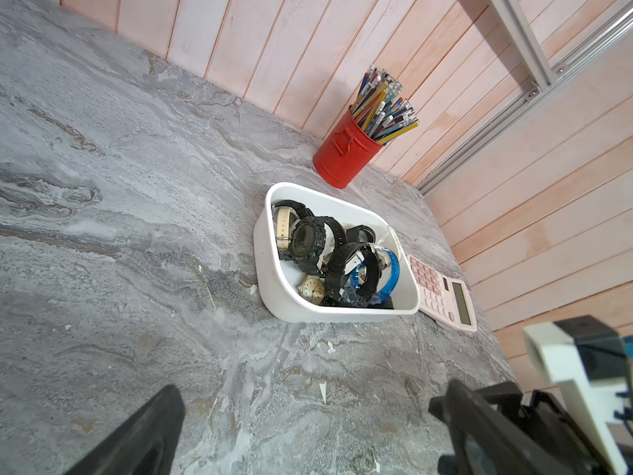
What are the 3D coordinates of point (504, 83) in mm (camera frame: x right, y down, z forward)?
(459, -351, 662)

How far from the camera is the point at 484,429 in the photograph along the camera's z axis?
73mm

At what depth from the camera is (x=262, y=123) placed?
49.7cm

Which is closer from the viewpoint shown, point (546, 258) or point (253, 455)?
point (253, 455)

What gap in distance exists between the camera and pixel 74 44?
337 mm

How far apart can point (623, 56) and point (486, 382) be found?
0.705m

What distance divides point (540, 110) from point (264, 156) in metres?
0.708

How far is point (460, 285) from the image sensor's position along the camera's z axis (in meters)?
0.556

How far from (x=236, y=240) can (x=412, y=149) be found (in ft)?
2.005

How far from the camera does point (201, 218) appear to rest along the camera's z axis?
0.312 metres

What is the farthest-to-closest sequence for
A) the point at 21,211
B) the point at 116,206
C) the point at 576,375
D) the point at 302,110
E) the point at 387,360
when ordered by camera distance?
1. the point at 302,110
2. the point at 387,360
3. the point at 116,206
4. the point at 21,211
5. the point at 576,375

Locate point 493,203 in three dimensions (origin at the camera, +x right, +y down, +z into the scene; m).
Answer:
(0.480, -0.085, 0.729)

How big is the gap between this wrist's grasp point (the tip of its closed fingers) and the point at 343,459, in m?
0.230

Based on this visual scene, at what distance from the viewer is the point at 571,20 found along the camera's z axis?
1.885ft

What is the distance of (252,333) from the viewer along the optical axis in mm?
275

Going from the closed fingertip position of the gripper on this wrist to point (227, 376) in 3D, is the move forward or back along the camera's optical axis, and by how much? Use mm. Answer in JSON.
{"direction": "forward", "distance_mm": 145}

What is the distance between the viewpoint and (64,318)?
0.639ft

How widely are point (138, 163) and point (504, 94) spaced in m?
0.820

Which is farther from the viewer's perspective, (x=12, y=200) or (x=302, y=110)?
(x=302, y=110)

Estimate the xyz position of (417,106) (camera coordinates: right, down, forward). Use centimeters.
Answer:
(24.4, -29.7, 65.4)

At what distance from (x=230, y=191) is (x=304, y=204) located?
0.104 m

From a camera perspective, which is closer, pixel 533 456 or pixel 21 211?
pixel 533 456

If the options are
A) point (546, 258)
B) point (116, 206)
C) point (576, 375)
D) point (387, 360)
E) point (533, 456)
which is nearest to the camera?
point (533, 456)

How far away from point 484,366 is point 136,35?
0.823m

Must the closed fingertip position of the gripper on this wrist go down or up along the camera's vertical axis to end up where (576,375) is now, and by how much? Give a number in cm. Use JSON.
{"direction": "down", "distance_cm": 3.0}

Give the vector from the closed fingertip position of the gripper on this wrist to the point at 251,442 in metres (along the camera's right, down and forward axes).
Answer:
(-0.055, 0.112, 0.130)

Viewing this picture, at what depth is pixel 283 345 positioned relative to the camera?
0.947ft
